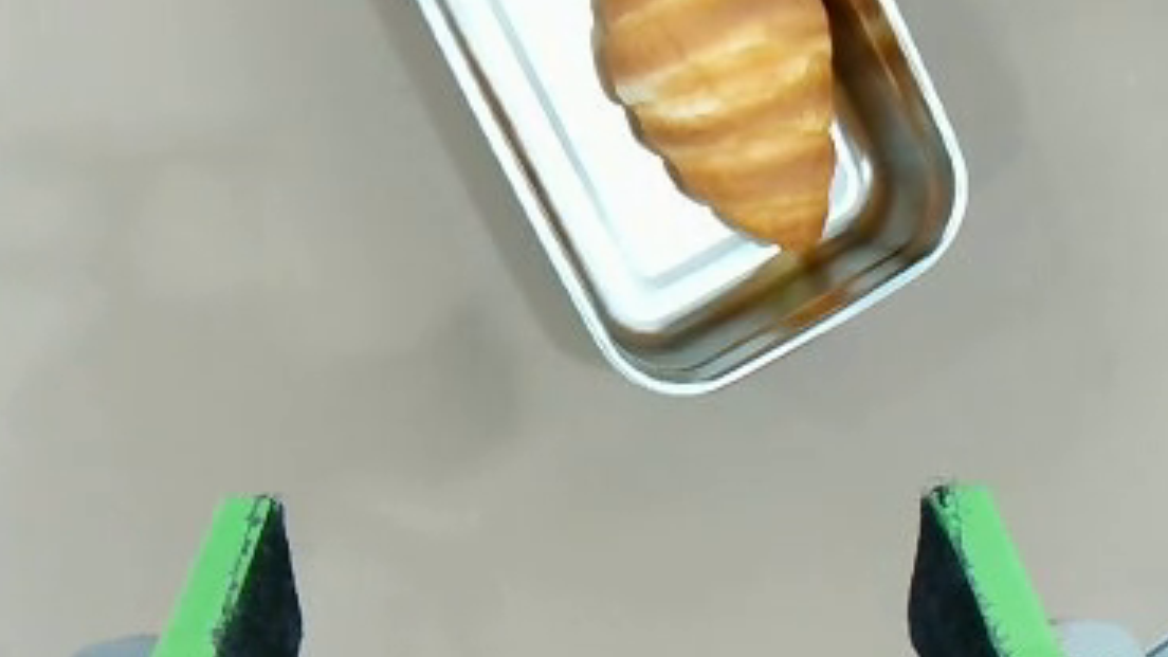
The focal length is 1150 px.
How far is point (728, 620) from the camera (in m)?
0.396
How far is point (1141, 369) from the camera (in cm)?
41.4
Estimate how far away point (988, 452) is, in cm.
40.6
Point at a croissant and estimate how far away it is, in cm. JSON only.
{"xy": [712, 26], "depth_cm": 33.9}
